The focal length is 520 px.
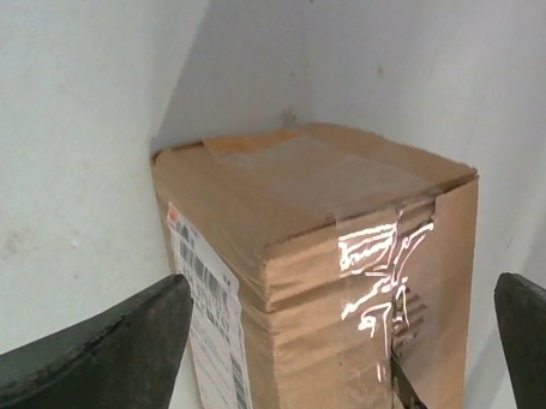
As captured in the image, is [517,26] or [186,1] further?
[517,26]

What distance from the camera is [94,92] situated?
0.760 feet

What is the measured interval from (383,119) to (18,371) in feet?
0.902

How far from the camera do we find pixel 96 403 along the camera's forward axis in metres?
0.098

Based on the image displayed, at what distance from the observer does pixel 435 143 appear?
14.07 inches

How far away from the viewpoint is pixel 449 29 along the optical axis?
1.090ft

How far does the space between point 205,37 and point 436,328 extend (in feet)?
0.549

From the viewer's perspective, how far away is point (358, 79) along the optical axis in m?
0.305

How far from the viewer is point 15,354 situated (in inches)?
3.79

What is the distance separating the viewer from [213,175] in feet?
0.687

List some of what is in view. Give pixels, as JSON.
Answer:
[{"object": "white label", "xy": [211, 295]}, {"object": "clear tape", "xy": [383, 259]}]

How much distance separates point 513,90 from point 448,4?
0.354ft

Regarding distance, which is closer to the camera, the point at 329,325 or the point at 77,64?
the point at 329,325

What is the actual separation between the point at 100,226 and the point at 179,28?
0.317 ft

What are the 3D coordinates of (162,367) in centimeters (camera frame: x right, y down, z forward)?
(-2.6, 4.0, 12.9)

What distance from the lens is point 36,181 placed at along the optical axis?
23.0 centimetres

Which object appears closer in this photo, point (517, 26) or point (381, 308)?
point (381, 308)

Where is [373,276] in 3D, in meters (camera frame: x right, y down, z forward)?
(0.035, 0.025, 0.173)
